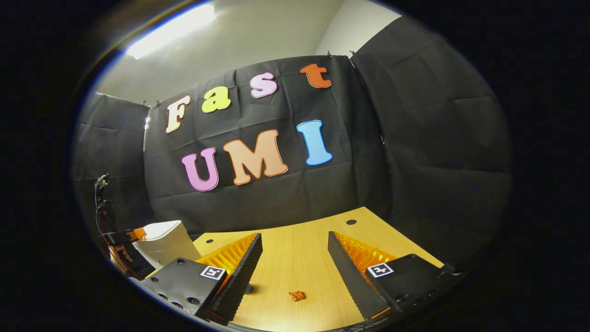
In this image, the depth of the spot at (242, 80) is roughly 93.9 cm.
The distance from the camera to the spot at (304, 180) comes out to 97.6 cm.
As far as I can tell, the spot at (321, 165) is 96.4 cm from the camera.
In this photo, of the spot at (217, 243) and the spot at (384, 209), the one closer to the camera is the spot at (217, 243).
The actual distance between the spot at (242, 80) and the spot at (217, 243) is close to 138.7 cm.
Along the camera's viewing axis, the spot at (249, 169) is 96.4 cm out.
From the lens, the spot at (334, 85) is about 90.0 cm away.
